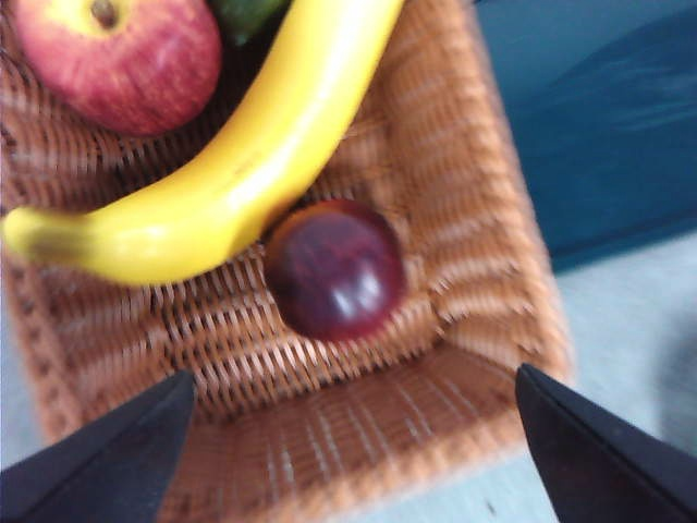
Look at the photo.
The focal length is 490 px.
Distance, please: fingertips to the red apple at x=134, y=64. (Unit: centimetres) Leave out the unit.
13.9
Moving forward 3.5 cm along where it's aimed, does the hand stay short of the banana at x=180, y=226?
Yes.
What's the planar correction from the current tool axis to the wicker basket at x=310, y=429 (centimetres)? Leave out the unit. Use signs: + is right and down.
(-2.1, +7.3)
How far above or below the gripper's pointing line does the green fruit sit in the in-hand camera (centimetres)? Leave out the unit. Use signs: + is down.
-9.4
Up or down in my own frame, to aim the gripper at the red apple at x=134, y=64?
up
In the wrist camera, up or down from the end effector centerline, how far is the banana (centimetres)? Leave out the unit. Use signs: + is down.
-1.8
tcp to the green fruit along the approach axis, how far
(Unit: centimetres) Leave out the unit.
12.6
